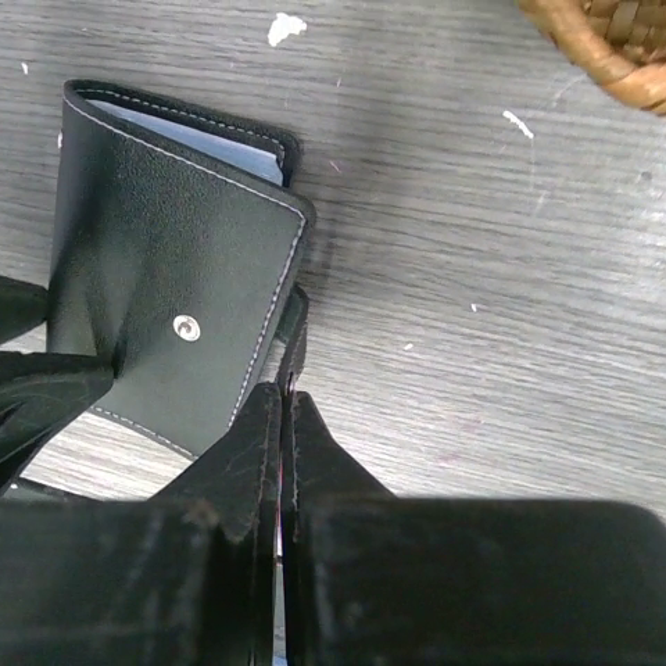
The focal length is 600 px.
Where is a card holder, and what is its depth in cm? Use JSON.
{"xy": [182, 222], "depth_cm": 16.8}
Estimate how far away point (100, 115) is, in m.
0.17
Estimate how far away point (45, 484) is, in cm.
26.7
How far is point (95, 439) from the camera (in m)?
0.24
